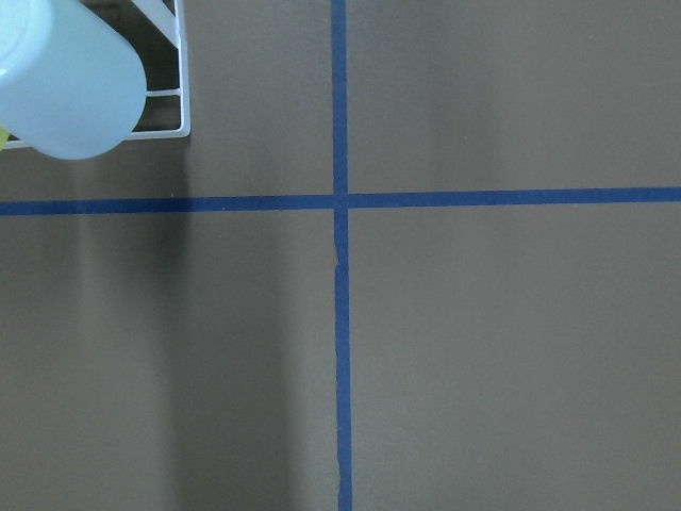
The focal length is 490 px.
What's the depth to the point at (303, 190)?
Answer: Maybe 33.9 centimeters.
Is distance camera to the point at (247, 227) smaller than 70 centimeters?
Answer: Yes.
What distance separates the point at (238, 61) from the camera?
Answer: Its depth is about 33.8 centimeters.
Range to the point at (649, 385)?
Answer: Approximately 33.6 centimeters.
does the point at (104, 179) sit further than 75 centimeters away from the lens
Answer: No.
